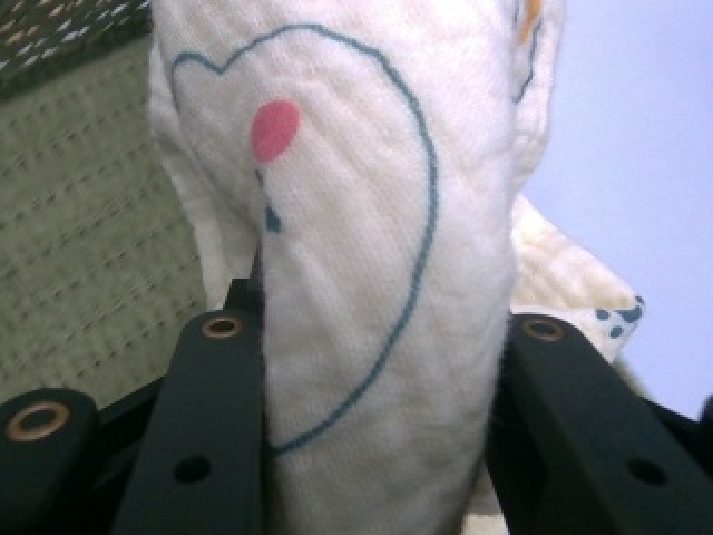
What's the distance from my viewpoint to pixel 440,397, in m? 0.067
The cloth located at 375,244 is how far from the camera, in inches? 2.5
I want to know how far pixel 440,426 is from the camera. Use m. 0.068
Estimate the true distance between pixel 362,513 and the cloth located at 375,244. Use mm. 38
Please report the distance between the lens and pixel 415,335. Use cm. 6.4
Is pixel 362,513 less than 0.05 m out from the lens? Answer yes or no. No
